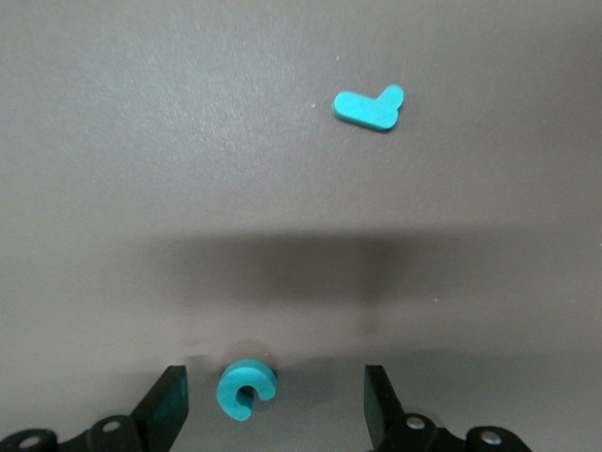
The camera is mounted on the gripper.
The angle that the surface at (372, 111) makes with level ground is 1°.
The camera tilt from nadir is 8°.
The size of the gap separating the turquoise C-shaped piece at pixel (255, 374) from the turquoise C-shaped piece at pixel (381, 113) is 4.2 inches.
